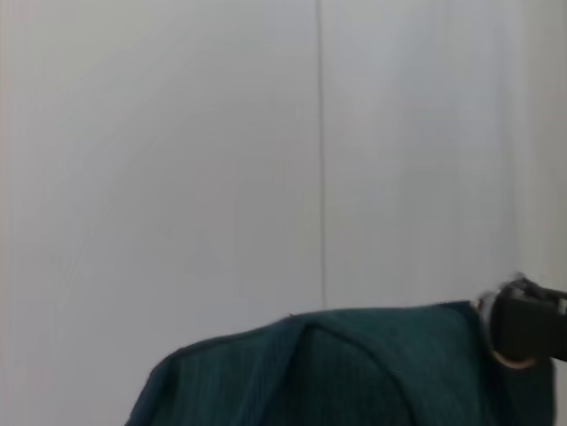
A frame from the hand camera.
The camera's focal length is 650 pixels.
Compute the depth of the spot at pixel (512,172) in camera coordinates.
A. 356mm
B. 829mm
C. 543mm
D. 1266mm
D
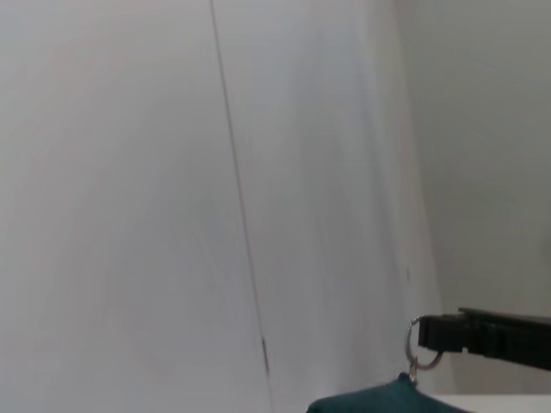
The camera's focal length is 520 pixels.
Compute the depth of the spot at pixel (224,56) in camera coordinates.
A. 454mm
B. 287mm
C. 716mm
C
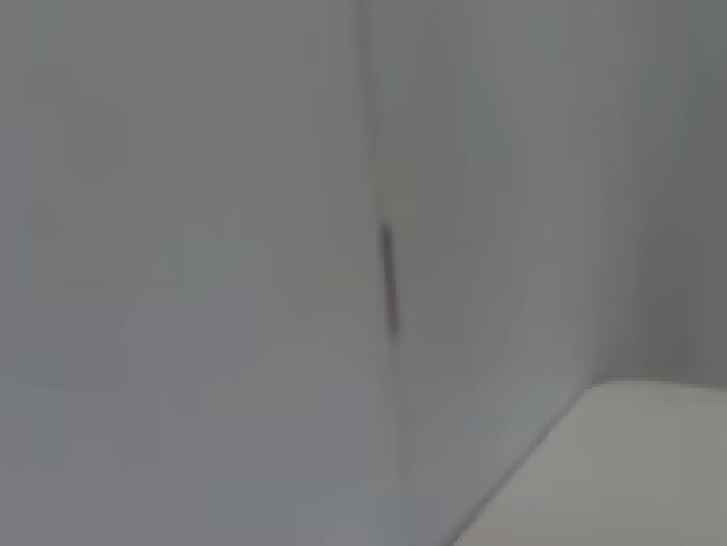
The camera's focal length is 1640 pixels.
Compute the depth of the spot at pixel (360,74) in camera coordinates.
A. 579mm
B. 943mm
A
